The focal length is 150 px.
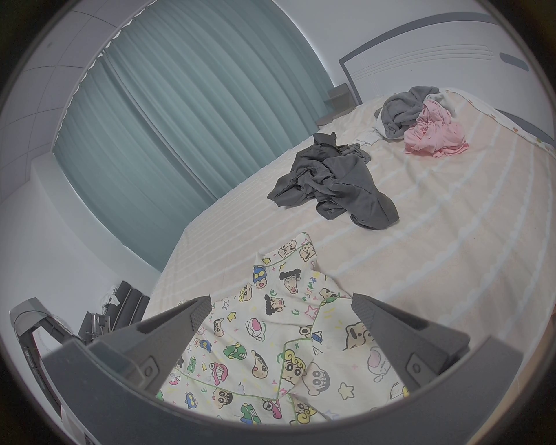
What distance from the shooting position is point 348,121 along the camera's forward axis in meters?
0.689

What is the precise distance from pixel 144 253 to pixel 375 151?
2774mm

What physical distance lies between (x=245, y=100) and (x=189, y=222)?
56.66 inches

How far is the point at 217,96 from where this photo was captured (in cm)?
103.8

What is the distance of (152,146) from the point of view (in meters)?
1.127

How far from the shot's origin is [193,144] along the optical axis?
1220 mm

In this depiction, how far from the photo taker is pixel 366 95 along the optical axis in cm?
87.8

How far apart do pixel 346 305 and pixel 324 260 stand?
10.8 cm

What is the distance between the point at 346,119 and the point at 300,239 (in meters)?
0.813

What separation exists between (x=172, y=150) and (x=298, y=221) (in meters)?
1.513

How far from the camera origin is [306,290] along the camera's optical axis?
236 mm

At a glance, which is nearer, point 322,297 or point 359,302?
point 359,302

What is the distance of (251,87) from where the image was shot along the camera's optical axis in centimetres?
104.8

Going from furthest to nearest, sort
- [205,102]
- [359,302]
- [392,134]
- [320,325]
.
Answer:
[205,102] → [392,134] → [320,325] → [359,302]

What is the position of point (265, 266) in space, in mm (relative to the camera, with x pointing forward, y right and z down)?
(342, -29, 103)

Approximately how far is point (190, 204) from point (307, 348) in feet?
5.692

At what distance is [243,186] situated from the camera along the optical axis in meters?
1.096

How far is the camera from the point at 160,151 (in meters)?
1.175

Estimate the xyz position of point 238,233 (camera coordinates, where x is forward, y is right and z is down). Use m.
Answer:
(0.582, -0.155, 0.044)

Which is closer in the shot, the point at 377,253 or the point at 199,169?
the point at 377,253

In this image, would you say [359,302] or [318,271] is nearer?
[359,302]

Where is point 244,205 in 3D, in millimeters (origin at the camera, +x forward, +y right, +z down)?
(775, -173, -86)

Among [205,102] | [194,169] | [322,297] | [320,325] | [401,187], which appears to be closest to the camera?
[320,325]
